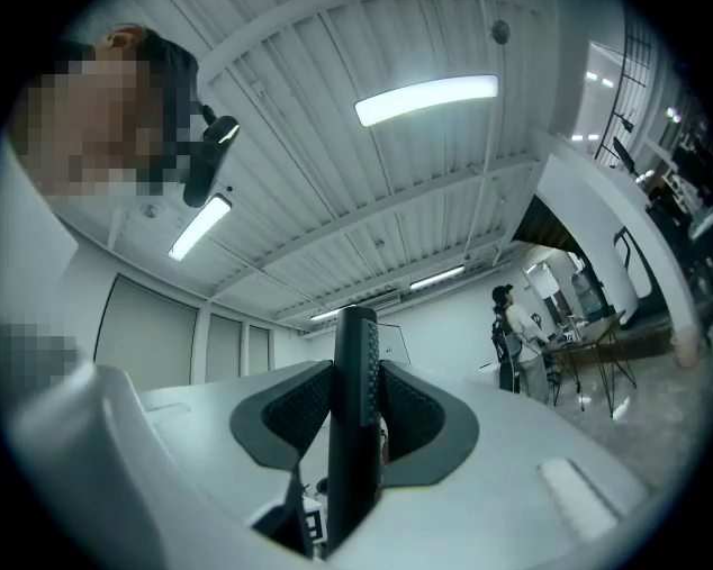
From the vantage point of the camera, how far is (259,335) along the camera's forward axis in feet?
13.001

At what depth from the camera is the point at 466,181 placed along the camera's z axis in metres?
1.597

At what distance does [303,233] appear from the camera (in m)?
2.163

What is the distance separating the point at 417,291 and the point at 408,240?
2175mm

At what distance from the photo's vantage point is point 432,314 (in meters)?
4.318

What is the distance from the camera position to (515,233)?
2.818m

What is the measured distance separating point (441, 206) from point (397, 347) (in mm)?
2088

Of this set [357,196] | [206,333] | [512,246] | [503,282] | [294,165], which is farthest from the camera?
[503,282]

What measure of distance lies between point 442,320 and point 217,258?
16.284ft

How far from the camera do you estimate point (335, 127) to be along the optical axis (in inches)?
45.01

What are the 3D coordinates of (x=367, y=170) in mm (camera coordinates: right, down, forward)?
(109, -1188, 1563)

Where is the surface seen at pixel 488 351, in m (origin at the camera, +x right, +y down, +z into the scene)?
(3.216, 1.646, 3.419)

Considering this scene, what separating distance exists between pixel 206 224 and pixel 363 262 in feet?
7.759

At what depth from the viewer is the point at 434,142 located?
1.345m

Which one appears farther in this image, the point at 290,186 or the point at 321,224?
the point at 321,224

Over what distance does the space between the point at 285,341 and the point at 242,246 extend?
125.59 inches

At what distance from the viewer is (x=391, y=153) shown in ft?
4.696

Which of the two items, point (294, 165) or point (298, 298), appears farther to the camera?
point (298, 298)

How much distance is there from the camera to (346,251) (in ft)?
8.790

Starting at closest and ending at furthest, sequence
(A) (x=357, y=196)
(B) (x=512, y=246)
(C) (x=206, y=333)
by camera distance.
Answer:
(A) (x=357, y=196)
(C) (x=206, y=333)
(B) (x=512, y=246)

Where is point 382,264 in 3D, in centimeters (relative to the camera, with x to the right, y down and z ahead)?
(50.3, -38.6, 320.9)

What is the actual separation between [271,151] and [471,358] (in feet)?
17.124

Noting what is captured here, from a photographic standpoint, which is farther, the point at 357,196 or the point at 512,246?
the point at 512,246
